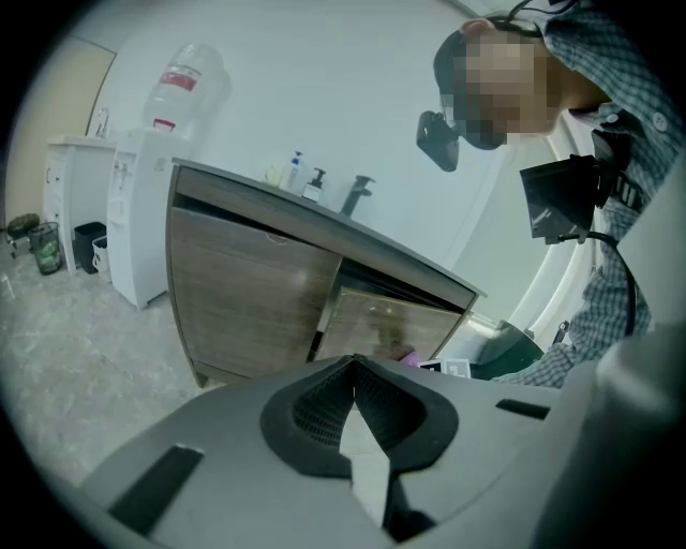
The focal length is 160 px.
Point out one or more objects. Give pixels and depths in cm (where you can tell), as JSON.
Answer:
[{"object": "tap", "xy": [353, 195], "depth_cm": 62.3}, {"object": "water dispenser", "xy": [161, 161]}, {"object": "whole cabinet", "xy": [257, 300], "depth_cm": 32.2}]

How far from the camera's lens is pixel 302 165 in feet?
2.034

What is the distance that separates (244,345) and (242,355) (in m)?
0.046

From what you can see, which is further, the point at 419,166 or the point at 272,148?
the point at 419,166

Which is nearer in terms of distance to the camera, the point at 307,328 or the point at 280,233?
the point at 280,233

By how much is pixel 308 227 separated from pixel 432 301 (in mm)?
332

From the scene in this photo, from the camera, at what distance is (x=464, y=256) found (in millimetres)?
997

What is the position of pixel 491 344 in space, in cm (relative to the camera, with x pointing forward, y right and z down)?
(118.4, 138.1, 67.2)

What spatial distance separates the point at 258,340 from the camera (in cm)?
36.5

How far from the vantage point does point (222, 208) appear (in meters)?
0.241

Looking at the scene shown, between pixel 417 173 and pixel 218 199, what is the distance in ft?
2.640

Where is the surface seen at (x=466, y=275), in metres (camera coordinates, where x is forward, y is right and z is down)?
(1.069, 0.901, 0.001)

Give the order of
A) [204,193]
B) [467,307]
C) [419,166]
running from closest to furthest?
1. [204,193]
2. [467,307]
3. [419,166]

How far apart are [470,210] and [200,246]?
45.53 inches

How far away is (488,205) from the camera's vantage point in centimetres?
85.3

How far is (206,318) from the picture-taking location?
1.064 feet

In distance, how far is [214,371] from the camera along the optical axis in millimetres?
405

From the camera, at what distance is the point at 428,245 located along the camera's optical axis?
81.7cm
